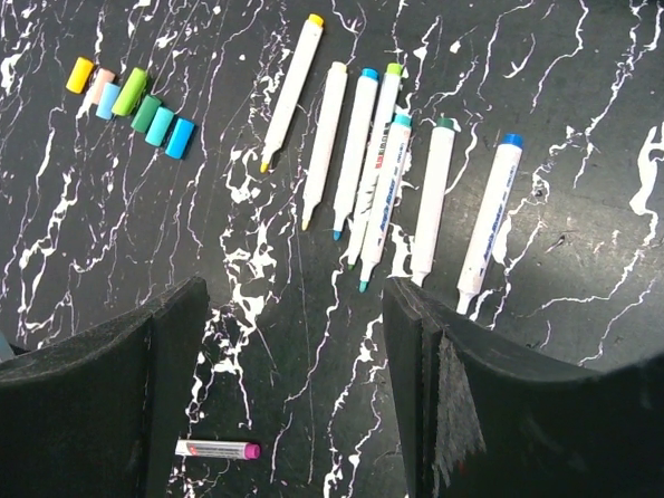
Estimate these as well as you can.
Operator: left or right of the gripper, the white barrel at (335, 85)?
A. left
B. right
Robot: B
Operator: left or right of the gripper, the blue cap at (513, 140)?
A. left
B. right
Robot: B
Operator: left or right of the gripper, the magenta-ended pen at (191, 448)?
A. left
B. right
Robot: A
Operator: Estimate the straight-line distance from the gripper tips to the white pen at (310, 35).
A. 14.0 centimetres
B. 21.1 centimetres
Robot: B
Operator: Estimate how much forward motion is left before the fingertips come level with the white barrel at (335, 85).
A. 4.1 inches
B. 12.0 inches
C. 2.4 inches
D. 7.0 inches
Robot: D
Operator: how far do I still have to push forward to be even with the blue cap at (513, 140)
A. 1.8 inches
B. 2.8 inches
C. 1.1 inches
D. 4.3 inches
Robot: D
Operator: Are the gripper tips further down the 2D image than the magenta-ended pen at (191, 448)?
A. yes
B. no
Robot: B
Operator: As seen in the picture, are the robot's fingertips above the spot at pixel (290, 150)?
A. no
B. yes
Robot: A
